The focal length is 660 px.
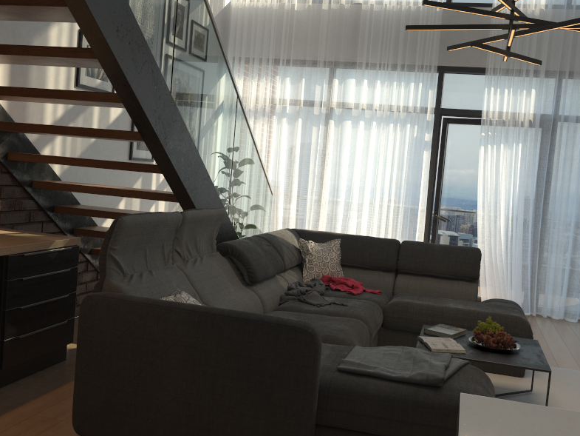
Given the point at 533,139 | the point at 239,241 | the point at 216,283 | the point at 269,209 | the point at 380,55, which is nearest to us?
the point at 216,283

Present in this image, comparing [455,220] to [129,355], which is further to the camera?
[455,220]

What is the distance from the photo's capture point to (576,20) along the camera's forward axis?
3.18 m

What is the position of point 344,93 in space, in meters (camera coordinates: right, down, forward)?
(0.59, -1.34, 7.06)

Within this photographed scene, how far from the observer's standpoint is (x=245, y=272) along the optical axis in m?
4.11

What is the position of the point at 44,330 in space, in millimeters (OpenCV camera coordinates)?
(-1365, 625, 3686)

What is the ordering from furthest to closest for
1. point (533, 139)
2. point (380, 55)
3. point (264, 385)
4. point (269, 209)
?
point (380, 55)
point (533, 139)
point (269, 209)
point (264, 385)

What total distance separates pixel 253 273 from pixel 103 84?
6.78 feet

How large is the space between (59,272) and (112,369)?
118 centimetres

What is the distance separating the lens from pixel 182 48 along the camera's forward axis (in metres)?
3.73

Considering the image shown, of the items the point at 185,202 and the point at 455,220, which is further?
the point at 455,220

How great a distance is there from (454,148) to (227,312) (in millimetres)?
5027

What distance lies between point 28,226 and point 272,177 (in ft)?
10.5

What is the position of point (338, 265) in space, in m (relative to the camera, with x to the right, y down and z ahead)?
(0.38, 0.38, 5.21)

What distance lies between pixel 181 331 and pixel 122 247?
546mm

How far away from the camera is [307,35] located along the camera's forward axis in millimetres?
7121

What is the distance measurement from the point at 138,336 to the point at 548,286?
493cm

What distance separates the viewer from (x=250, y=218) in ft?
17.0

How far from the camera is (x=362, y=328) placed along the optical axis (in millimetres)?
3760

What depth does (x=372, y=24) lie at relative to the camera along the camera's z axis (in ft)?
22.9

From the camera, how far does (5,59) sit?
11.1 feet

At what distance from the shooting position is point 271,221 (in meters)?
7.21

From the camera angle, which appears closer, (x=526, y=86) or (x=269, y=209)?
(x=269, y=209)
